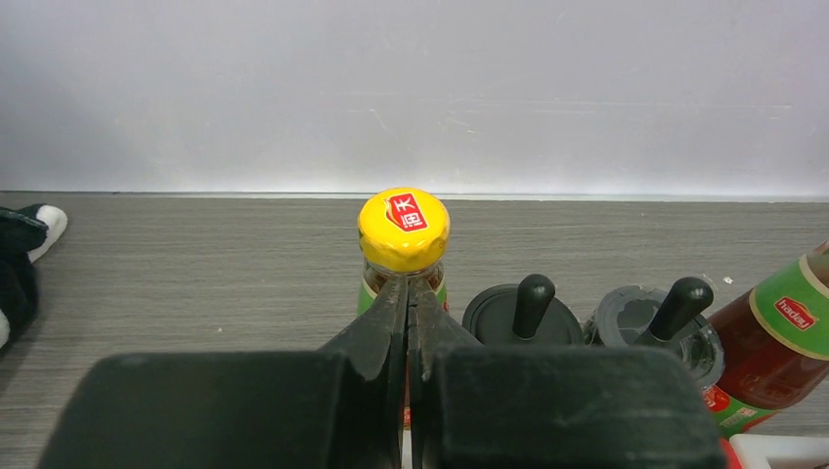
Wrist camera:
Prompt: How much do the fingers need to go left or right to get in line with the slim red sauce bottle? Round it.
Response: right 17 centimetres

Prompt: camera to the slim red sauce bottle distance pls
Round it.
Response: about 19 centimetres

